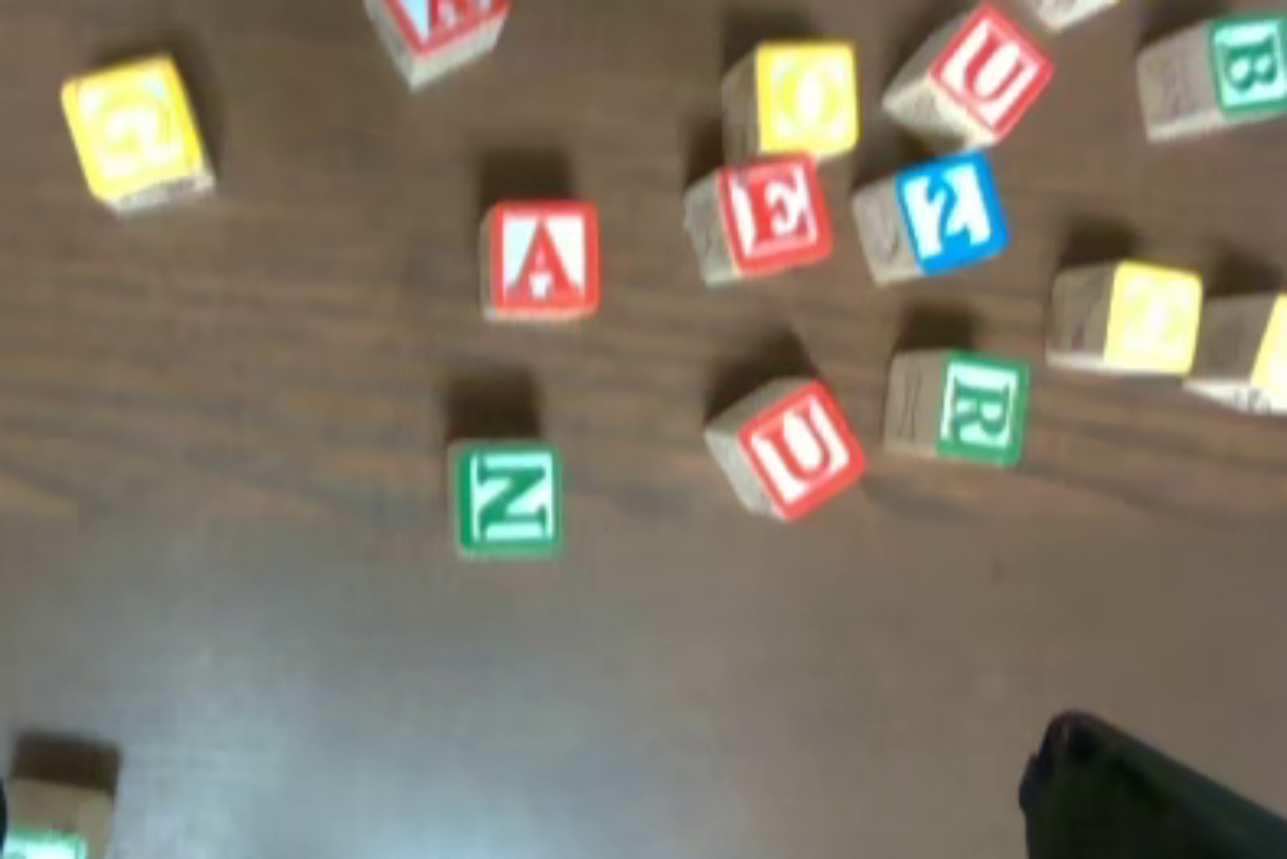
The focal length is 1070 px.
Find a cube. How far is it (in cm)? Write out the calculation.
Pixel: (540, 259)
Edges: (540, 200), (540, 321)
Span in pixels = 321 - 200 = 121 px
True span ≈ 3.3 cm
Depth = focal length * true span / span in pixels = 1070 * 3.3 / 121 = 29.2 cm
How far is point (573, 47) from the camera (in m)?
0.323
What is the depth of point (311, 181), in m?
0.313
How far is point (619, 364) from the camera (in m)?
0.326
